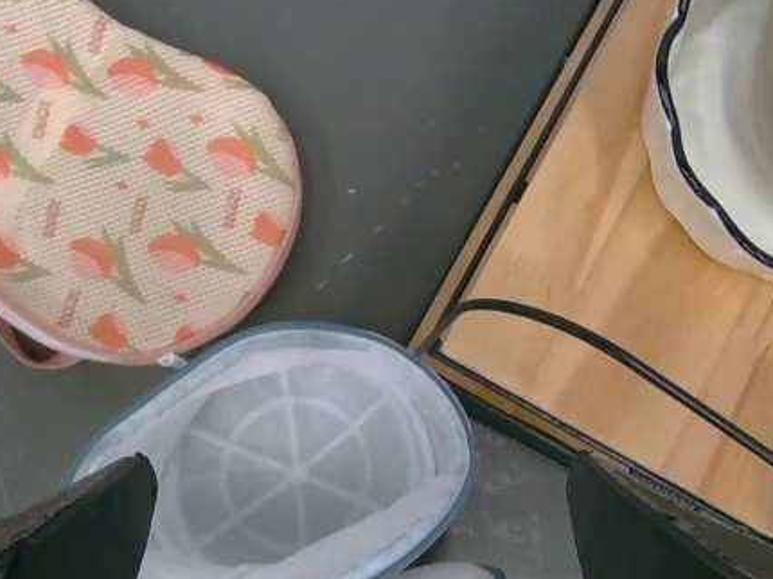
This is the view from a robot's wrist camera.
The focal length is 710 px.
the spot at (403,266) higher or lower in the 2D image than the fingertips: higher
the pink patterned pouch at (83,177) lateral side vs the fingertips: left
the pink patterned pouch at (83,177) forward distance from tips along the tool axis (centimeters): 26
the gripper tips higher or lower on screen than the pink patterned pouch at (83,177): lower
